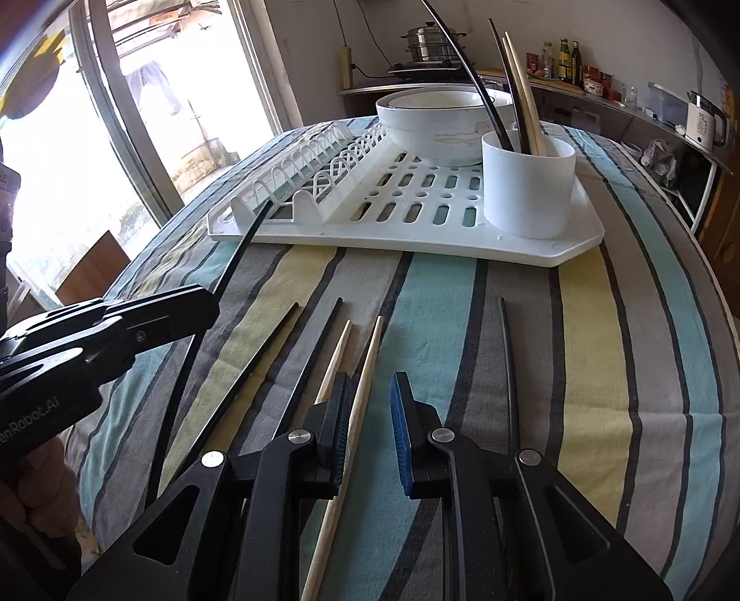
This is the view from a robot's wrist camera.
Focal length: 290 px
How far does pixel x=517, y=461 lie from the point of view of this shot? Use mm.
roughly 63 millimeters
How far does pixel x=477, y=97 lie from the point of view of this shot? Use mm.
roughly 214 millimeters
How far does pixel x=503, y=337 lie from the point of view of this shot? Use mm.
roughly 126 millimeters
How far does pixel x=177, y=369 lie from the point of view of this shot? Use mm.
roughly 161 millimeters
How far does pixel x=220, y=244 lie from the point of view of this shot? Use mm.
roughly 239 millimeters
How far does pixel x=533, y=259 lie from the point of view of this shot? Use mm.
roughly 134 millimeters
